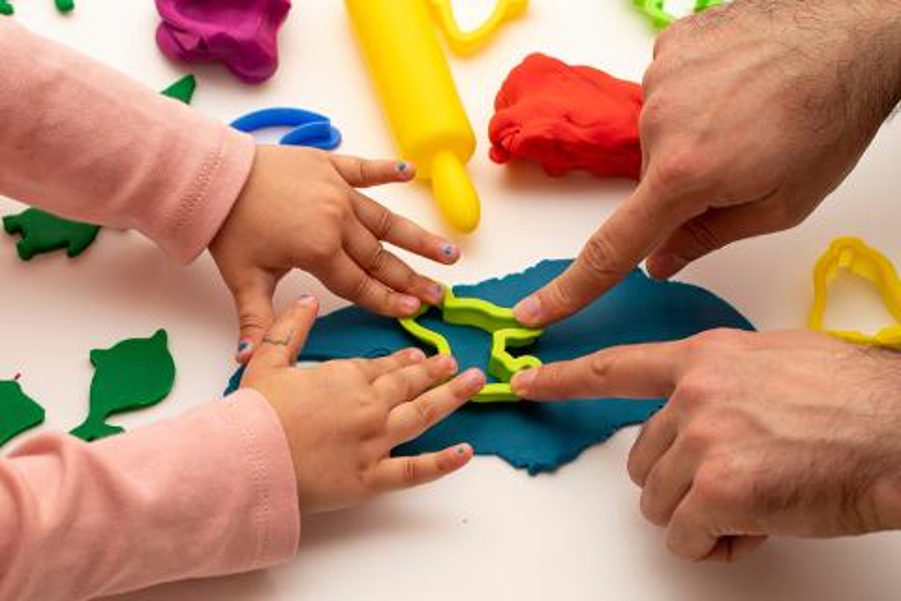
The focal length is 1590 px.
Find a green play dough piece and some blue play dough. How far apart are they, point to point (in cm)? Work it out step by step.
Green play dough piece: at (126, 382), depth ≈ 75.8 cm
Blue play dough: at (560, 340), depth ≈ 78.6 cm
Difference across the image ≈ 20.9 cm
Depth difference = 78.6 − 75.8 = 2.8 cm
Total distance = √(difference across the image² + depth difference²) = √(20.9² + 2.8²) = 21.1 cm
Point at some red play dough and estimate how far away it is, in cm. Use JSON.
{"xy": [567, 119], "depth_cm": 82.4}
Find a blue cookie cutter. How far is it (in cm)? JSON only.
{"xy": [297, 123], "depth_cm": 85.5}
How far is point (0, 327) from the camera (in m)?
0.77
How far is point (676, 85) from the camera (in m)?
0.74
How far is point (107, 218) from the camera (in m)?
0.79
